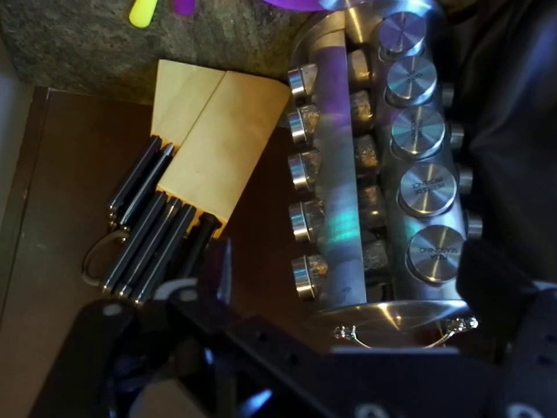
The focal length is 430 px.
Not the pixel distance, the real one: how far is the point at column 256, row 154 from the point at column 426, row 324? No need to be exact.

Roughly 28 cm

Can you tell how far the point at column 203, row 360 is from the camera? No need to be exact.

Roughly 10 cm

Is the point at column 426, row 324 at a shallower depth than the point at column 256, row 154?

Yes

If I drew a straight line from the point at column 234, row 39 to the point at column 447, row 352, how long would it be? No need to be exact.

Roughly 50 cm

